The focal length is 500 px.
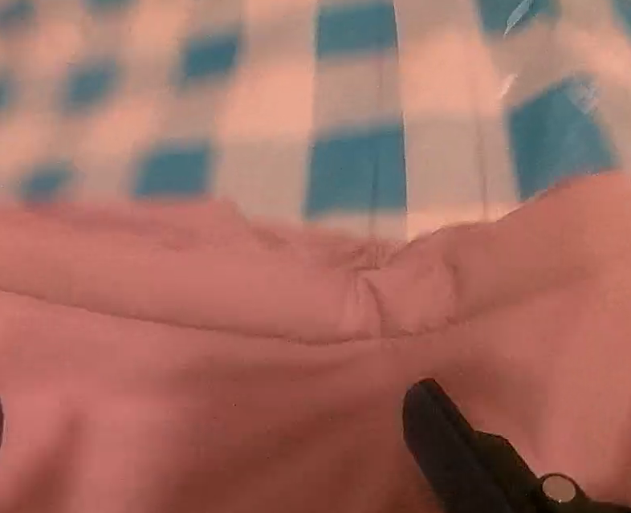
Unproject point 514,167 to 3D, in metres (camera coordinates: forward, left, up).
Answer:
(0.235, -0.103, 0.044)

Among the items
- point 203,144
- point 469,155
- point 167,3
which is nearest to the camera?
point 469,155

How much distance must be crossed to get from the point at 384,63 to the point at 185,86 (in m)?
0.146

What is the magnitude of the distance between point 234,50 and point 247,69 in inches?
1.06

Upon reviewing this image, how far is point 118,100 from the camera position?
0.358 metres

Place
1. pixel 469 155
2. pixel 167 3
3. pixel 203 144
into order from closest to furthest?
pixel 469 155
pixel 203 144
pixel 167 3

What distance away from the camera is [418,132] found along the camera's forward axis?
267mm

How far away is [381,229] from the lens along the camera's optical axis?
242 millimetres

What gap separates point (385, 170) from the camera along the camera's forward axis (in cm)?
26.1

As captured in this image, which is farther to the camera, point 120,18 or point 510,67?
point 120,18

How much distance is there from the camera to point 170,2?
1.266 ft

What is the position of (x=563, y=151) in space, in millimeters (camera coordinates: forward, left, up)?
(221, -126, 50)

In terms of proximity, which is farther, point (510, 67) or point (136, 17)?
point (136, 17)

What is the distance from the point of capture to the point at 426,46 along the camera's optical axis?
29.1 cm

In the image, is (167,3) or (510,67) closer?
(510,67)

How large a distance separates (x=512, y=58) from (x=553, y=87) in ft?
0.121

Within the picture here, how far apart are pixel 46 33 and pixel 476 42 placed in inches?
15.60

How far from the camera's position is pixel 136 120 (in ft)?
1.106

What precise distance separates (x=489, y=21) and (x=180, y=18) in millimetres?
256

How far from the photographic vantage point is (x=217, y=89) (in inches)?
12.97

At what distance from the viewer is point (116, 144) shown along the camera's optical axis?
0.329m

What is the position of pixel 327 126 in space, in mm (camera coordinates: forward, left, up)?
(288, -9, 77)

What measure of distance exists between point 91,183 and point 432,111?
0.749ft
